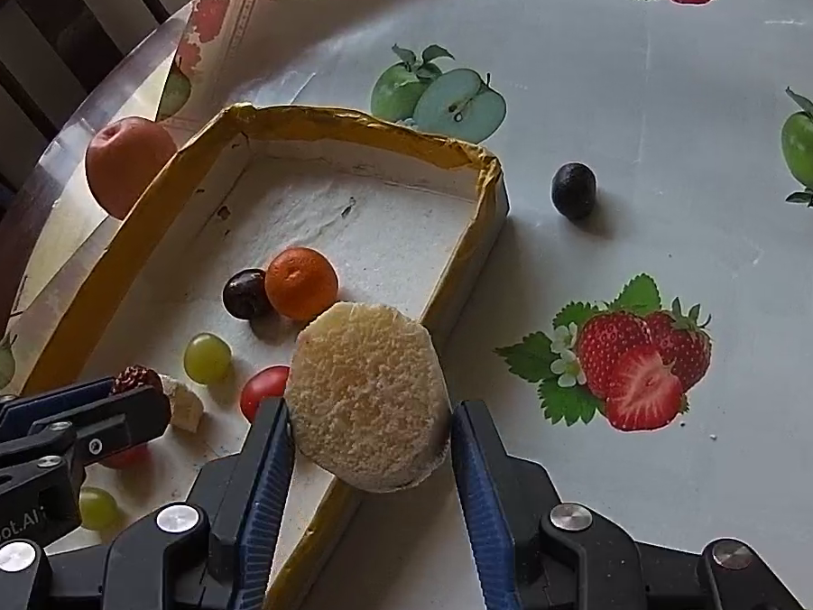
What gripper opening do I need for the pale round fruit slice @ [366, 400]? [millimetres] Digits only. 33
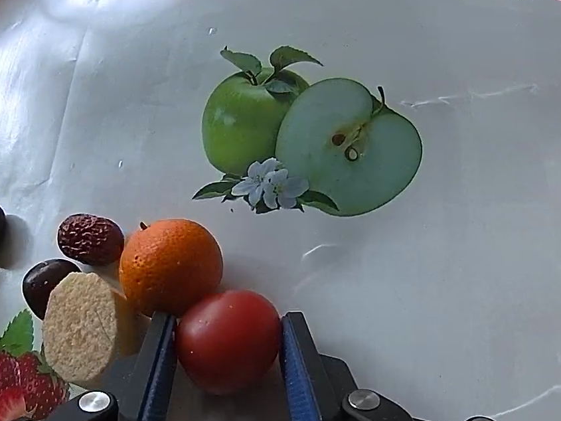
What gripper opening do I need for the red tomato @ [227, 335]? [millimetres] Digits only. 31
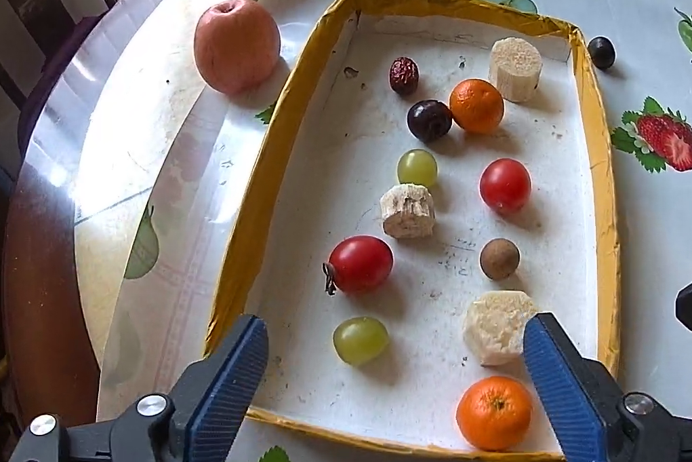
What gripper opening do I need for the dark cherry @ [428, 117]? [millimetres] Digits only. 28
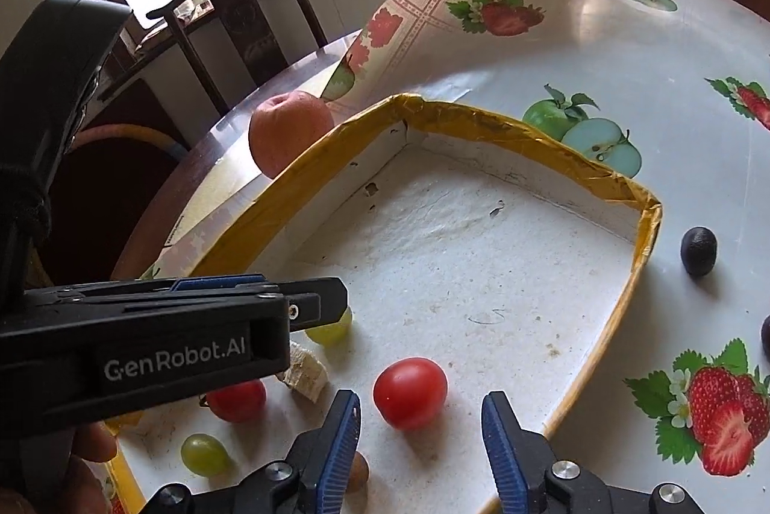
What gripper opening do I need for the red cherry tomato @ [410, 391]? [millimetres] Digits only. 31
